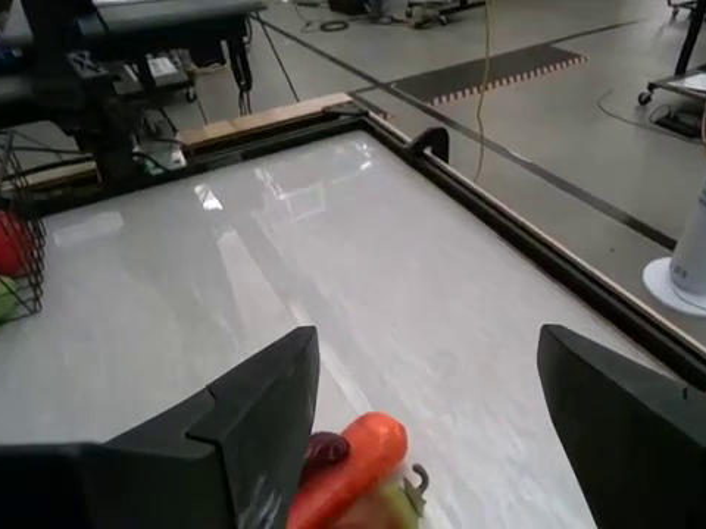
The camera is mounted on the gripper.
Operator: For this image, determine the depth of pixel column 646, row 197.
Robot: about 210.1 centimeters
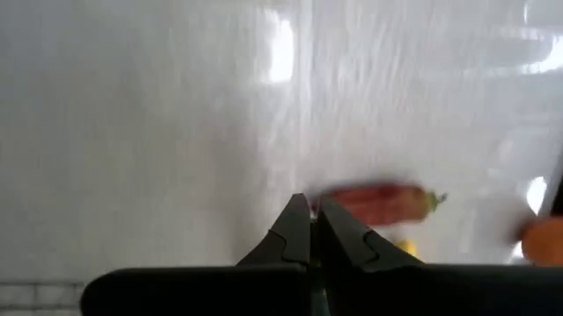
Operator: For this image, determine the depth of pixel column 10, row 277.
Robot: about 22.9 centimeters
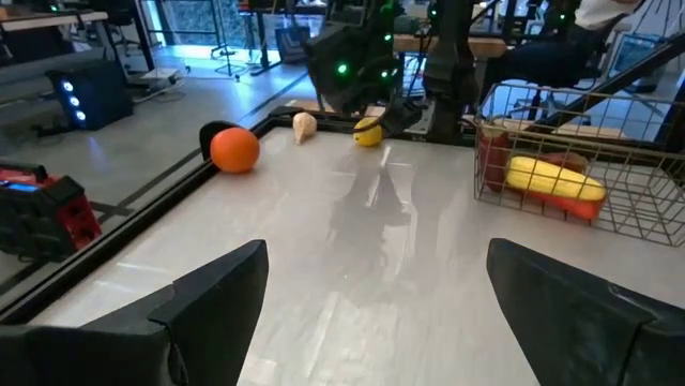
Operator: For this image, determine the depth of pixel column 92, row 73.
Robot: about 277.1 centimeters
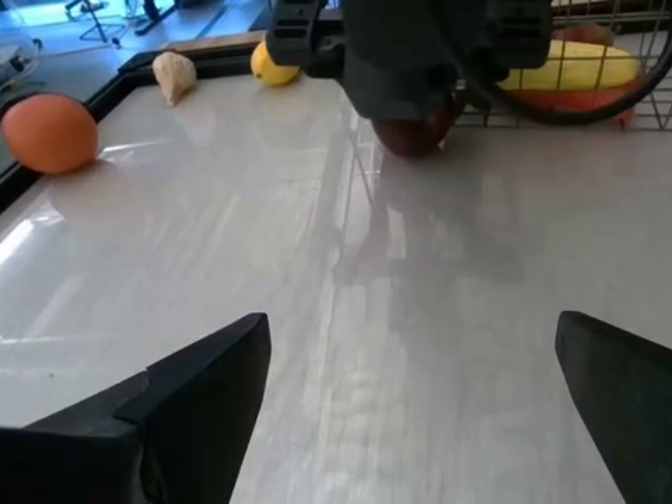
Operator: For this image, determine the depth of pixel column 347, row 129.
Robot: about 43.8 centimeters
